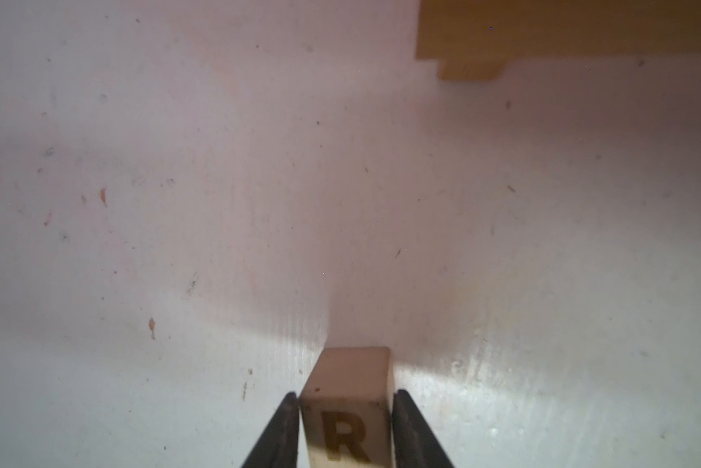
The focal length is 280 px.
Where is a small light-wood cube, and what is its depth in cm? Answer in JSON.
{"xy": [347, 394], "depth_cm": 8.4}
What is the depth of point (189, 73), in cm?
10.9
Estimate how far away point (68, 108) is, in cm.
12.4
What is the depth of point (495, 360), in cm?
10.6
